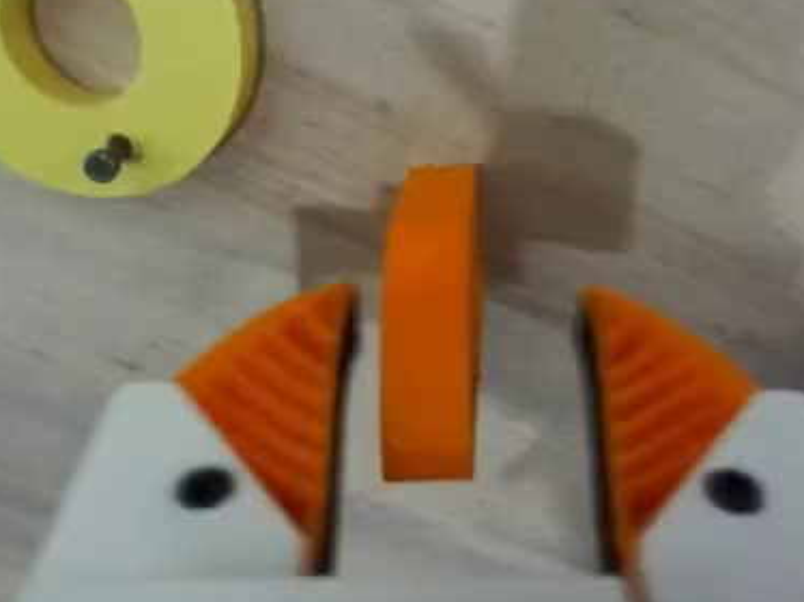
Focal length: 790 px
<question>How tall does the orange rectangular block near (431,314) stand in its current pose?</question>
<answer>9.1 centimetres.</answer>
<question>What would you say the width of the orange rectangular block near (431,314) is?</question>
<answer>2.1 centimetres.</answer>
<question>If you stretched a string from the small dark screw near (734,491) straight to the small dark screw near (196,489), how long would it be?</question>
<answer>6.4 centimetres.</answer>
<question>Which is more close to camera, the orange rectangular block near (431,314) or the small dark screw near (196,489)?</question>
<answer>The small dark screw.</answer>
